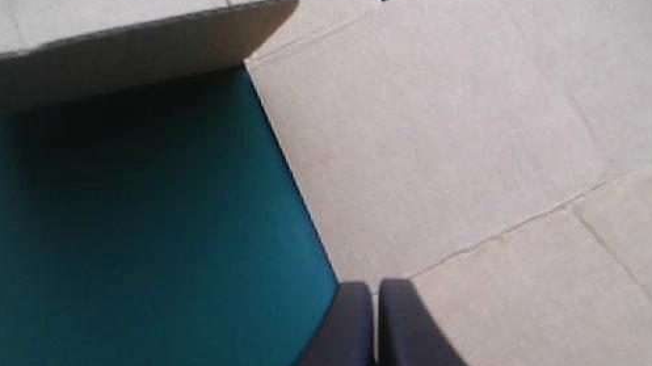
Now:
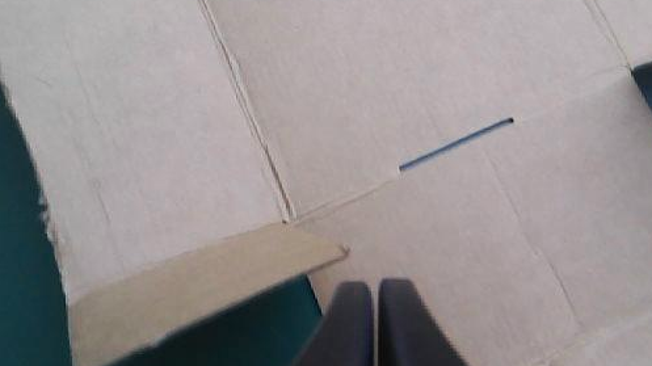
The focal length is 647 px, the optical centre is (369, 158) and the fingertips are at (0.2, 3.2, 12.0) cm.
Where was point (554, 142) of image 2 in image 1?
out of view
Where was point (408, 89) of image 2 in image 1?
out of view
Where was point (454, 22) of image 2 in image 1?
out of view
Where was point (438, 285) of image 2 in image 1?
[431, 124]
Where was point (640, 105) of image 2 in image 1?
out of view
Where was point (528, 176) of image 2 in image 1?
out of view
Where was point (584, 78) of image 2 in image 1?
out of view
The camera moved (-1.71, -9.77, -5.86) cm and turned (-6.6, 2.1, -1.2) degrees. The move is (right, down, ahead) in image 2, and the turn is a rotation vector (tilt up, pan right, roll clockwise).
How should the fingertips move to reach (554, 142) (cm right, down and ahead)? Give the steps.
Same point in image 1: out of view, so can't triangulate
Depth by eye ~ 30.6 cm
Right of the camera = (x - centre x) * depth / focal length = (554 - 369) * 30.6 / 647 = 8.7 cm
Down from the camera = (y - centre y) * depth / focal length = (142 - 158) * 30.6 / 647 = -0.8 cm
Offset = (right, down, depth) - fingertips = (8.7, -0.8, 30.6) - (0.2, 3.2, 12.0) = (8.5, -4.0, 18.6) cm
Between the fingers? no
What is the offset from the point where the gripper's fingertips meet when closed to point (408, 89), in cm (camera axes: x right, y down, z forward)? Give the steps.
Same point in image 1: out of view, so can't triangulate
Depth by eye ~ 31.5 cm
Right of the camera = (x - centre x) * depth / focal length = (408 - 369) * 31.5 / 647 = 1.9 cm
Down from the camera = (y - centre y) * depth / focal length = (89 - 158) * 31.5 / 647 = -3.4 cm
Offset = (right, down, depth) - fingertips = (1.9, -3.4, 31.5) - (0.2, 3.2, 12.0) = (1.7, -6.6, 19.5) cm
Between the fingers? no
